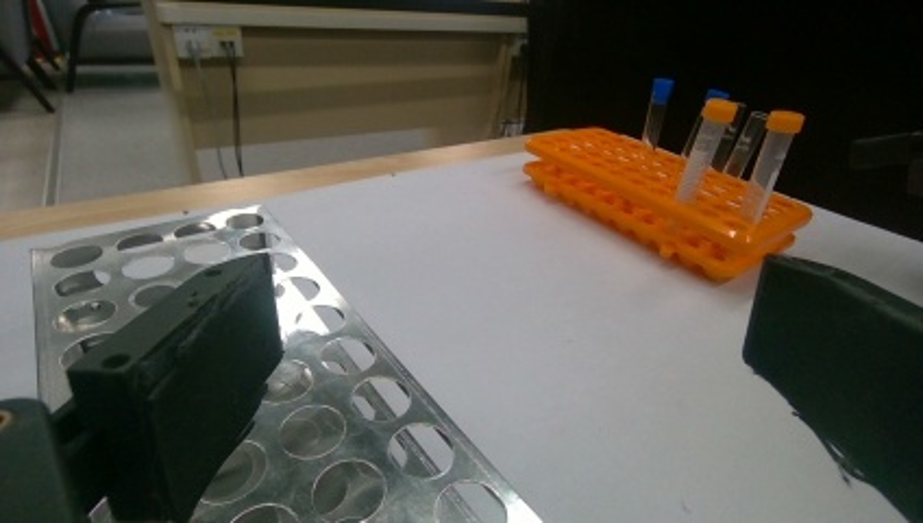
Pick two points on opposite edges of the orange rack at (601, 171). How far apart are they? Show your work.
True size ≈ 22.9 cm
Opposite edges: (536, 156), (780, 250)
Size in pixels = √((780 - 536)² + (250 - 156)²) = 261 px
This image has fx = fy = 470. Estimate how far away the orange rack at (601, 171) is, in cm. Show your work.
Distance = focal length · true size / size in pixels = 470 · 22.9 / 261 = 41.2 cm
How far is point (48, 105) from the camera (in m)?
2.57
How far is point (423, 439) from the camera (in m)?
0.14
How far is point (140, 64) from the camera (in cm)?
318.7
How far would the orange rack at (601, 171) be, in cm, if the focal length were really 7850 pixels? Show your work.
Distance = focal length · true size / size in pixels = 7850 · 22.9 / 261 = 688.8 cm
